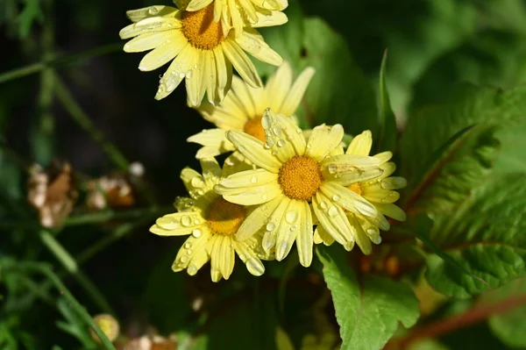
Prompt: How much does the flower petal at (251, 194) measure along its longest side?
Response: roughly 0.9 inches

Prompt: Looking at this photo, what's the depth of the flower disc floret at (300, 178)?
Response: roughly 13.4 inches

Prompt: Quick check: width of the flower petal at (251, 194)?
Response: roughly 0.2 inches

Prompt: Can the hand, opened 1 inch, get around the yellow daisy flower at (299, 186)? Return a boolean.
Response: false

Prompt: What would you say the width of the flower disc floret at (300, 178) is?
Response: roughly 0.6 inches

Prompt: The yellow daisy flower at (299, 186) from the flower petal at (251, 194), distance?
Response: roughly 0.7 inches

